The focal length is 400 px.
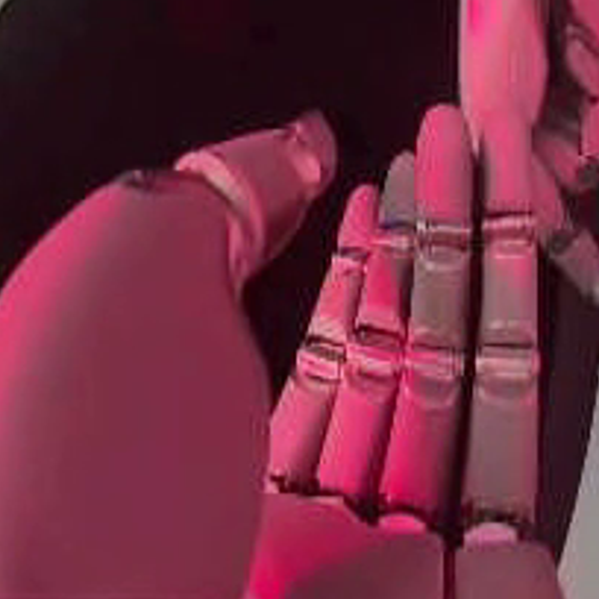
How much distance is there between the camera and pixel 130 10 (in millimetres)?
874

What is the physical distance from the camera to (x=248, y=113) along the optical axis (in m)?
0.79

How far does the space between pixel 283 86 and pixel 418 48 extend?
0.32 metres

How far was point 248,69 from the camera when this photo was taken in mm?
824

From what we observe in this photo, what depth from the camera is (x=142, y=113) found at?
0.79 meters

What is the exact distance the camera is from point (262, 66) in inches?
32.46

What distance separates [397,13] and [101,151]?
74.0 cm

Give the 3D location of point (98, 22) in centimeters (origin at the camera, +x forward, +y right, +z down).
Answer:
(85.9, -51.8, -59.3)

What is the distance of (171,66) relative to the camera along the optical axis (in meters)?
0.82

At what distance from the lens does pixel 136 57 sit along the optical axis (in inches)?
32.62

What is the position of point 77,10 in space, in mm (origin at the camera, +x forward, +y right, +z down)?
(871, -599, -648)

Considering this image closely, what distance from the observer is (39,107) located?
0.77m

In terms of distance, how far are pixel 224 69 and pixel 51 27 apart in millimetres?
543

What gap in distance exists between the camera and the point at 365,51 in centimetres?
83.0

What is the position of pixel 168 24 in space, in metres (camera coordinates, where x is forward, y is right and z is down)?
(0.861, -0.312, -0.551)
